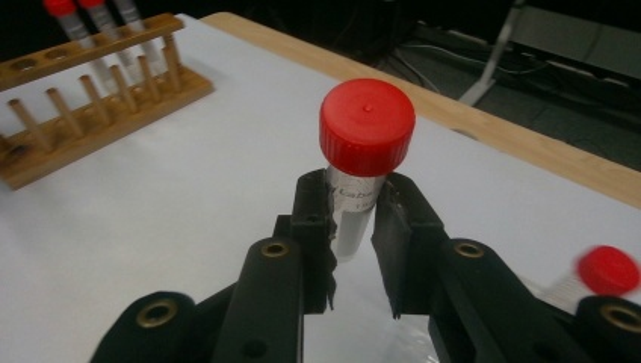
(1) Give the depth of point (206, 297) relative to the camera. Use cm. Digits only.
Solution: 25.2
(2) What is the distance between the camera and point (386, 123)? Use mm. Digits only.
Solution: 72
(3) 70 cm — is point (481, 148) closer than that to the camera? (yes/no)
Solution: yes
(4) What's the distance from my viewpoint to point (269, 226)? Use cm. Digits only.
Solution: 29.9
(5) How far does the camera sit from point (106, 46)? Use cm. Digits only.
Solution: 34.2
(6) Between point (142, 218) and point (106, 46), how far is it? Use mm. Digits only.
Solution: 192
